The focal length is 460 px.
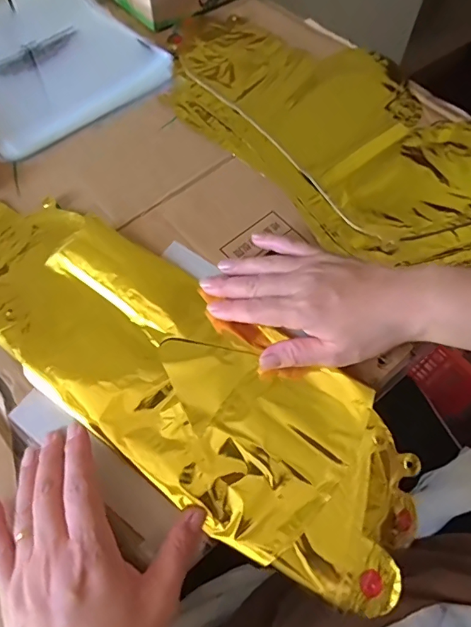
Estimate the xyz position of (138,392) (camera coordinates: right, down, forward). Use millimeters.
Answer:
(-71, 57, 335)

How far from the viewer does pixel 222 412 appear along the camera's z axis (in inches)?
13.27

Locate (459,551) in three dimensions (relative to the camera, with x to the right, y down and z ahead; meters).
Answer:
(0.204, 0.216, 0.435)

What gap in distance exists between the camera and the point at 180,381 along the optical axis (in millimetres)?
346

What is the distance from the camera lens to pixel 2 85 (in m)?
0.497

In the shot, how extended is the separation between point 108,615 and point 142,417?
11.8 centimetres

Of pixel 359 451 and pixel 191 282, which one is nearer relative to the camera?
pixel 359 451

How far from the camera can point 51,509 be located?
27.7 centimetres

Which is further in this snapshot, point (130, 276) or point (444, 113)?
point (444, 113)

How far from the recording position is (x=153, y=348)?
1.169 feet

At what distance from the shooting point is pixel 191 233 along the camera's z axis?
40.9cm

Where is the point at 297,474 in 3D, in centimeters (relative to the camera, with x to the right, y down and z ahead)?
(4.2, 11.0, 32.0)

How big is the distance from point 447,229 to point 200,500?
0.313 metres

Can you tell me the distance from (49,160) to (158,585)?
388 mm

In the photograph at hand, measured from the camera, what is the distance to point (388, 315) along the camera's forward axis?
31.7 cm

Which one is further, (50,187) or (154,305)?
(50,187)

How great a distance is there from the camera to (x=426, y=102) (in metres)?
0.494

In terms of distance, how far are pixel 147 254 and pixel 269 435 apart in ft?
0.592

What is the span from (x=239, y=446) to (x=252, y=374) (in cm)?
5.3

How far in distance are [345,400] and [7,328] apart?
266 millimetres

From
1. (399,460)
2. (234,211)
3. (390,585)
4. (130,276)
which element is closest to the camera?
(390,585)

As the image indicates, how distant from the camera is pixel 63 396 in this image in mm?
333

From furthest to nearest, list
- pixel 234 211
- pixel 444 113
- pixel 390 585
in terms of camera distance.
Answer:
pixel 444 113 → pixel 234 211 → pixel 390 585
